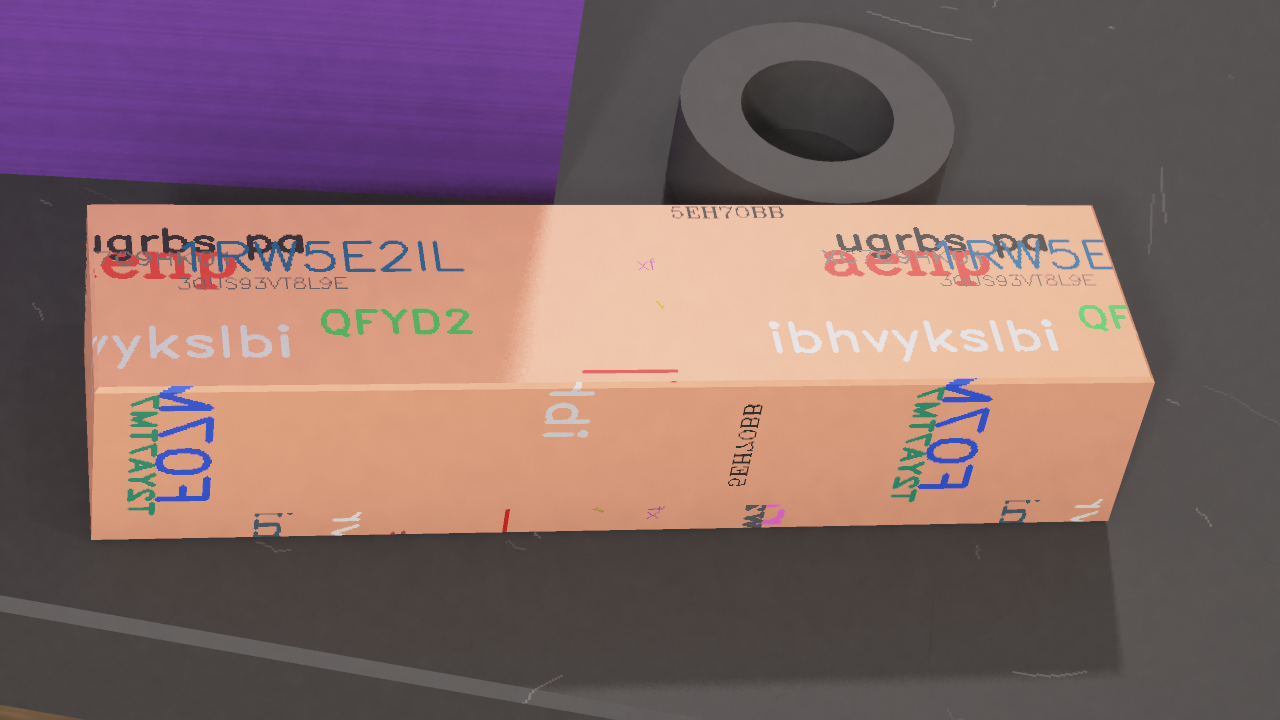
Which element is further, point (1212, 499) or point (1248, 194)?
point (1248, 194)

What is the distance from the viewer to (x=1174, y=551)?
0.631m

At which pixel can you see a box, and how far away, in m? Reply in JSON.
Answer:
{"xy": [601, 368], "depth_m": 0.590}

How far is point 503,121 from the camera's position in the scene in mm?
662

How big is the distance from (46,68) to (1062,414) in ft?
0.682

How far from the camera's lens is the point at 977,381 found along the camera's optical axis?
60.0cm

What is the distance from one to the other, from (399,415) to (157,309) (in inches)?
1.84

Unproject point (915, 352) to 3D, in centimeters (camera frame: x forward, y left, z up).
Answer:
(60.3, -5.0, 0.1)

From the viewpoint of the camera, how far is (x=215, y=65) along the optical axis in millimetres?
647

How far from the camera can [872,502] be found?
61.9 cm

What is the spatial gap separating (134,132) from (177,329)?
8.7 cm

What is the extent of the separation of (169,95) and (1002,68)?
190 millimetres

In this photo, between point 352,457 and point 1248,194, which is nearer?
point 352,457

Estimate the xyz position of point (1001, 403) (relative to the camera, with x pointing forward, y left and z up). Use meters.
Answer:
(0.605, -0.066, -0.008)

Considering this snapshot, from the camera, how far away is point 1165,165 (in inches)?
28.07

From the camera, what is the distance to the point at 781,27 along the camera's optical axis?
0.699m

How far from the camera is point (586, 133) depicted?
2.282ft

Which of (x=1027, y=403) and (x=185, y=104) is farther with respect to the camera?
(x=185, y=104)
